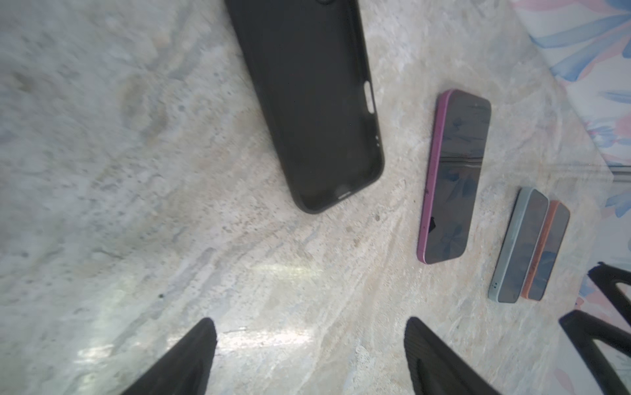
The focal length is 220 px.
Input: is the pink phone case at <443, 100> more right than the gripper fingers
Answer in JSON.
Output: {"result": true}
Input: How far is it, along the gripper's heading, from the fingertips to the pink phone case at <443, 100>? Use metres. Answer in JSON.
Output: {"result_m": 0.139}
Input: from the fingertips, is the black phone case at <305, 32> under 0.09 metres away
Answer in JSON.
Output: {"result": false}
